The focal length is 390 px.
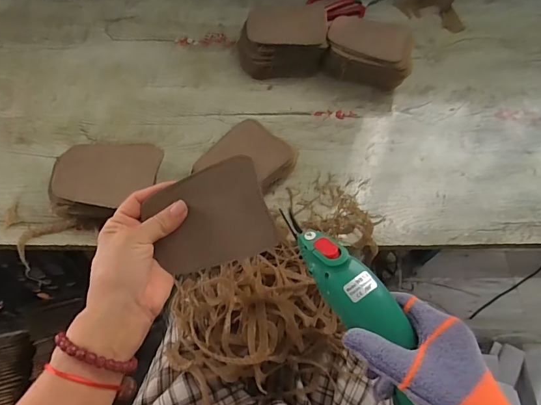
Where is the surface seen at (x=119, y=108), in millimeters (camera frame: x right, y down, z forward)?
(-225, -141, 579)

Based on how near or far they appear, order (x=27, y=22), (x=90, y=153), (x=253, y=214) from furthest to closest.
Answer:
(x=27, y=22) → (x=90, y=153) → (x=253, y=214)

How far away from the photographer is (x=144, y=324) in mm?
318

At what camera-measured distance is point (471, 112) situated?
61.4 centimetres

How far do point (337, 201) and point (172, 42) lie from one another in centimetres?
39.9

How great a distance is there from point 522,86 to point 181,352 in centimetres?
66.6

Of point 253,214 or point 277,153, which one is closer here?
point 253,214

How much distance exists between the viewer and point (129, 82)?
0.602m

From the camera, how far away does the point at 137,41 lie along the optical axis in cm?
65.7

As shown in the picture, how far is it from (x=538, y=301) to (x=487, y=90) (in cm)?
67.5

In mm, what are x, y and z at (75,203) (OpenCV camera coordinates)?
(-226, 1, 448)

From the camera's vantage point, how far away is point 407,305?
0.311 m

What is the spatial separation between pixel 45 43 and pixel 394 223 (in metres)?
0.622

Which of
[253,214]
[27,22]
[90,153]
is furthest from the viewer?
[27,22]

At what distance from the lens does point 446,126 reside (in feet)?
1.956

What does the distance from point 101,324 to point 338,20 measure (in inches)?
22.17

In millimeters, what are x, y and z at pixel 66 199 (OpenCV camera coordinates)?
(-236, -3, 447)

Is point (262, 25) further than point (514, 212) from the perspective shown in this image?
Yes

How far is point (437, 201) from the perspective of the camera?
1.711ft

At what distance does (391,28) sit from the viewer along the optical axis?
627 millimetres

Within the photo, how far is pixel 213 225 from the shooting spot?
34.9 cm

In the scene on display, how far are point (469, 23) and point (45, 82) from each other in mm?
744
